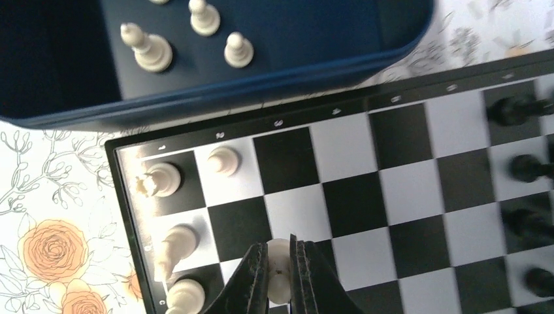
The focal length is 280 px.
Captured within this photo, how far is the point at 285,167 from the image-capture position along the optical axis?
0.15 m

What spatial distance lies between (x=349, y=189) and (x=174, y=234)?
95 millimetres

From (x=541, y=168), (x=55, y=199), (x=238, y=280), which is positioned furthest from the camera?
(x=55, y=199)

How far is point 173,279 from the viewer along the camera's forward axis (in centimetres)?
15.4

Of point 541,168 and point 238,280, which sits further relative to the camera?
point 541,168

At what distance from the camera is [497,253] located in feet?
0.52

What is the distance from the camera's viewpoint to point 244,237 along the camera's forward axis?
6.05 inches

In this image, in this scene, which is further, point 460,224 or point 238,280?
point 460,224

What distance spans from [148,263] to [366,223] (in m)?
0.12

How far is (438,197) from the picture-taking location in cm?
15.6

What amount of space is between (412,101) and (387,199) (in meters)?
0.06

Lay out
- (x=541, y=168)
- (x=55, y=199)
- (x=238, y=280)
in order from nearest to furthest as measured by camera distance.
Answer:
(x=238, y=280), (x=541, y=168), (x=55, y=199)

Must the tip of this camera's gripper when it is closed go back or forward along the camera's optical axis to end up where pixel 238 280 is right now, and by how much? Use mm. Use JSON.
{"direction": "back", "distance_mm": 28}

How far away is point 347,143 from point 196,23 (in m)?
0.11

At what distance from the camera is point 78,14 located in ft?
0.51

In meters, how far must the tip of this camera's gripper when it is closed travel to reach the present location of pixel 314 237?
0.06

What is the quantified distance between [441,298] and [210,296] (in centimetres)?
13.2

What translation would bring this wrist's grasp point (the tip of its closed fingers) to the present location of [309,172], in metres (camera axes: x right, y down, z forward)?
(0.015, -0.027, 0.057)

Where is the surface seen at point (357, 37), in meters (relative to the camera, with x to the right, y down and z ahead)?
(0.046, -0.070, 0.162)

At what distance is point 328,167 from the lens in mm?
153

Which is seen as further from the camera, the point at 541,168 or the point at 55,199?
the point at 55,199

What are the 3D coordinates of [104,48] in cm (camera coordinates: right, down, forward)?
(-9.8, -6.3, 15.8)

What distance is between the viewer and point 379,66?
0.11m

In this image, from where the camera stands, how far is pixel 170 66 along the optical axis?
159 millimetres

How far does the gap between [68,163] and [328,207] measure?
0.506 feet

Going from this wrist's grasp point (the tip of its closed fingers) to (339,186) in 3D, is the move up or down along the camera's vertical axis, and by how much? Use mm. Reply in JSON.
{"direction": "up", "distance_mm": 19}

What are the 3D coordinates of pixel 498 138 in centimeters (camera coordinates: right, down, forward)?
(12.3, -1.2, 15.5)
